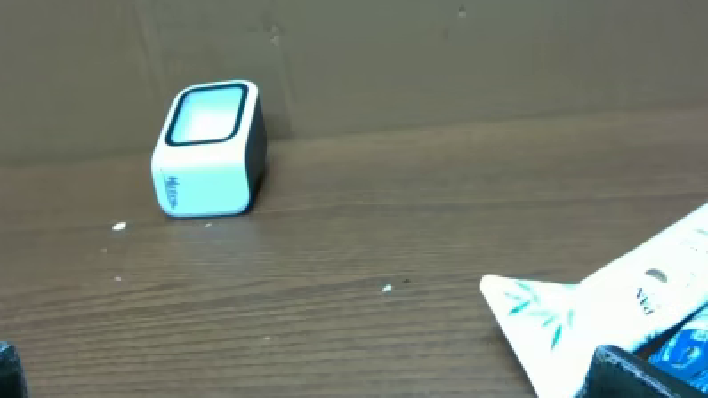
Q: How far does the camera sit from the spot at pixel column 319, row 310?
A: Approximately 390 mm.
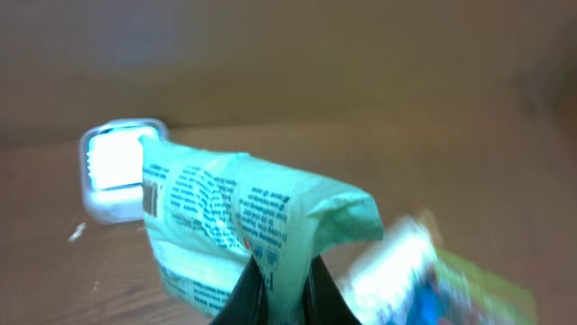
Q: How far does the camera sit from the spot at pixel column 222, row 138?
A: Approximately 499 mm.
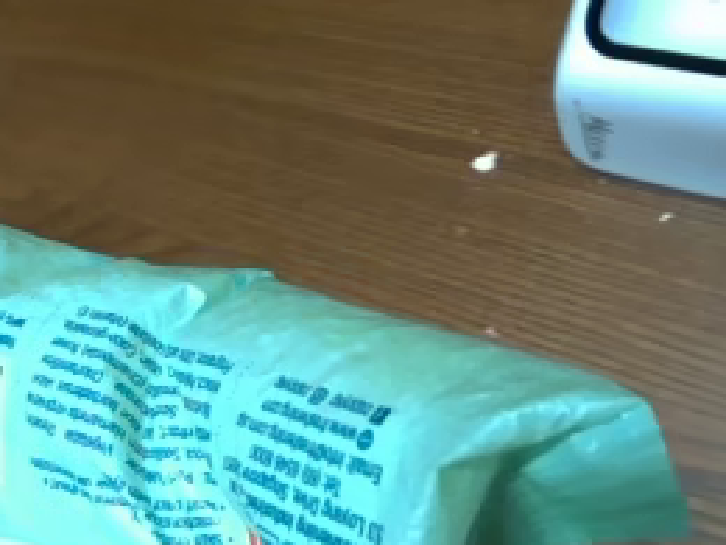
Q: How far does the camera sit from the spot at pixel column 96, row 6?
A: Approximately 596 mm.
